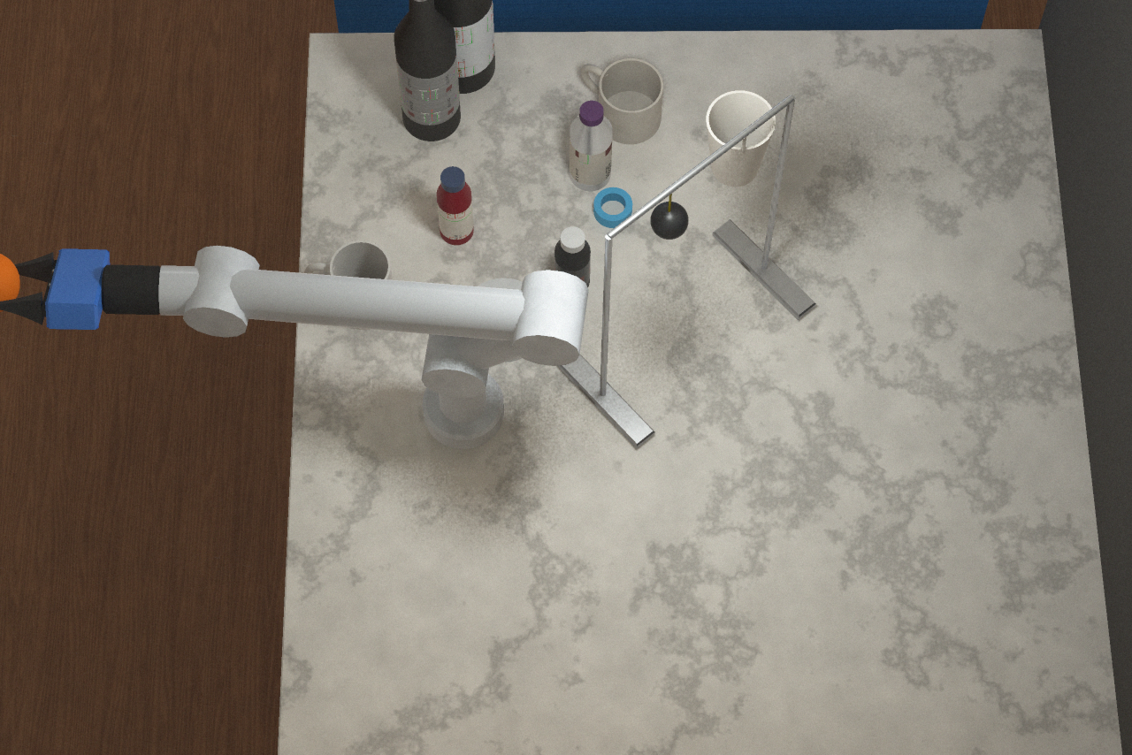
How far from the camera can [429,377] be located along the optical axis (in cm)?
278.6

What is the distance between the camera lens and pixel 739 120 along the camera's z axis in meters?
2.77

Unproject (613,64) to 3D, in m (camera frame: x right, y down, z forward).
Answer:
(0.061, -0.401, 3.091)

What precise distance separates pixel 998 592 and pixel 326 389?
2.797 feet

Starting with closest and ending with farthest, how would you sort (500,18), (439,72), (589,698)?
(589,698) < (439,72) < (500,18)

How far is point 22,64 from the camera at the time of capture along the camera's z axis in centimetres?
414.9

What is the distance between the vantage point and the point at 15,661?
3.68 meters

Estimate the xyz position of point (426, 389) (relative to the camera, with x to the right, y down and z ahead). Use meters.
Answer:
(-0.170, 0.015, 2.941)

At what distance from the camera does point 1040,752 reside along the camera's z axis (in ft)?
9.12

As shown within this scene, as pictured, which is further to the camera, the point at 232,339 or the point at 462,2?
the point at 232,339

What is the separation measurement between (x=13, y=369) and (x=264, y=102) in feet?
2.08

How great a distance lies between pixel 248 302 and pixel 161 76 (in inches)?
57.30

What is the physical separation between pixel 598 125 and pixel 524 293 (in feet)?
1.24

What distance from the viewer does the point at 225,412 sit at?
3.87 metres

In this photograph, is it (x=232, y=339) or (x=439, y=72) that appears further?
(x=232, y=339)

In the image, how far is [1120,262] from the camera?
2774mm

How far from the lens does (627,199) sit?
10.080 feet
